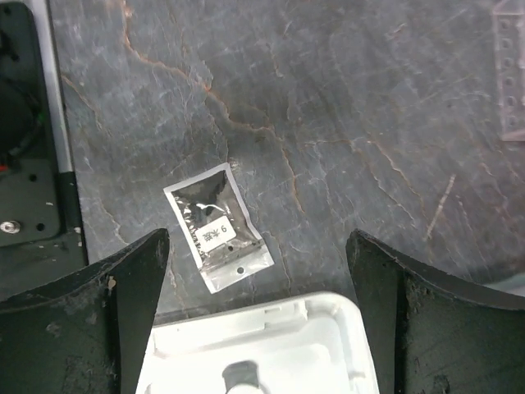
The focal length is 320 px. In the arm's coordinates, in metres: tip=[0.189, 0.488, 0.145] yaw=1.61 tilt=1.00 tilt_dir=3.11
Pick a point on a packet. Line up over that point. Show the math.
Packet: pixel (230, 250)
Where the gripper would land: (242, 235)
Error right in the image ≈ -0.011 m
Error up in the image ≈ -0.013 m
Image right, in the arm's axes = (cos(yaw), sin(yaw)) = (cos(1.61), sin(1.61)) = (-0.039, 0.999)
Image up, in the arm's axes = (-sin(yaw), cos(yaw)) = (-0.999, -0.039)
Move = error right × image right + error up × image up = -0.011 × (-0.039, 0.999) + (-0.013) × (-0.999, -0.039) = (0.013, -0.010) m
Target = tip + move = (0.189, 0.488) + (0.013, -0.010) = (0.202, 0.478) m
Distance to move = √(0.013² + (-0.010)²) = 0.016 m
Lined up before the move (within 0.02 m)? 0.016 < 0.02, so yes
